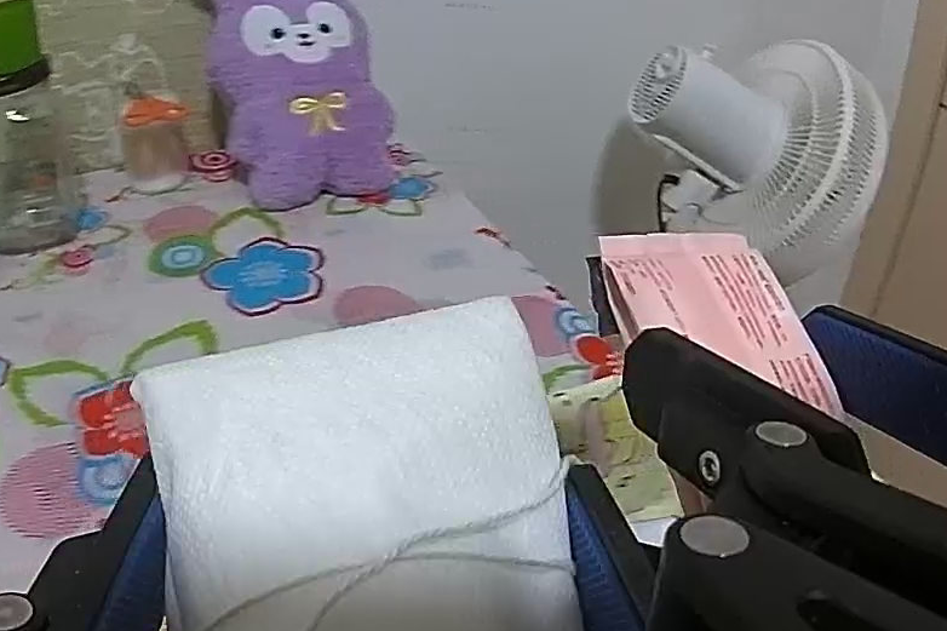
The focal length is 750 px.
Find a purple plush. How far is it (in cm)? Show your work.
Position in the image: (311, 124)
Endpoints: (225, 101), (369, 64)
Size in pixels = sqrt((369 - 225)**2 + (101 - 64)**2) = 149 px
Actual size ~ 12.1 cm
Distance = focal length * actual size / size in pixels = 750 * 12.1 / 149 = 60.9 cm
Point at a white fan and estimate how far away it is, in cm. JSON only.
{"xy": [776, 139], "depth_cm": 66.9}
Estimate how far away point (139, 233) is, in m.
0.55
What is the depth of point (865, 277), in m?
1.09
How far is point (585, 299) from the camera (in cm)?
96.9
